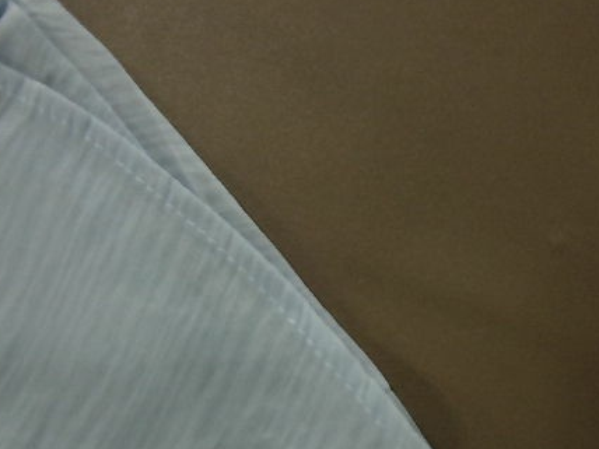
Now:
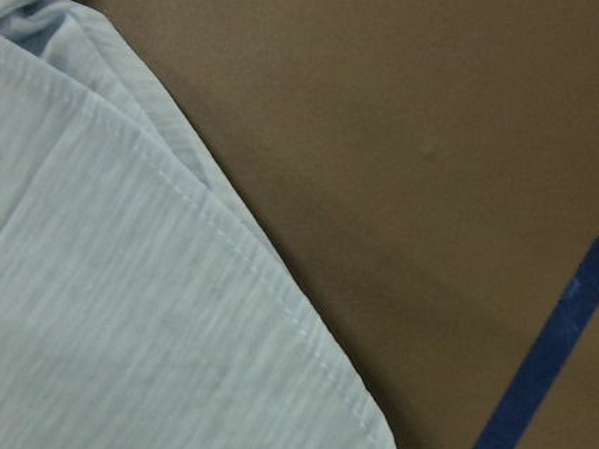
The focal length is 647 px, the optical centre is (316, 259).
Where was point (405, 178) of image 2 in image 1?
[527, 271]
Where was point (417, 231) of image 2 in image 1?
[543, 336]
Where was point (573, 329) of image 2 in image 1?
out of view
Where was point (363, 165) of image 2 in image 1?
[474, 254]
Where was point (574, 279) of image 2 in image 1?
out of view
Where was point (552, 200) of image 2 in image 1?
out of view
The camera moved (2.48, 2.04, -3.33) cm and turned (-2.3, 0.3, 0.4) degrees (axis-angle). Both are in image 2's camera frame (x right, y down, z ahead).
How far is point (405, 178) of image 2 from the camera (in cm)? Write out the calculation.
Match in image 1: (527, 271)
Lens distortion: small
Corrected for the turn = (527, 271) rotated by (2.3, -0.3, -0.4) degrees = (523, 244)
Parallax in x = 523 - 405 = 118 px
Pixels from centre = 523 - 316 = 207 px
Depth = (focal length · move right - pixels from centre · move ahead) / parallax = (647 · 2.48 - 207 · (-3.33)) / 118 = (1604.56 - (-689.31)) / 118 = 2293.87 / 118 = 19.4 cm
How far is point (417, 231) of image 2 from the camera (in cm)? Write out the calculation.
Match in image 1: (543, 336)
Lens distortion: small
Corrected for the turn = (543, 336) rotated by (2.3, -0.3, -0.4) degrees = (539, 308)
Parallax in x = 539 - 417 = 122 px
Pixels from centre = 539 - 316 = 223 px
Depth = (focal length · move right - pixels from centre · move ahead) / parallax = (647 · 2.48 - 223 · (-3.33)) / 122 = (1604.56 - (-742.59)) / 122 = 2347.15 / 122 = 19.2 cm
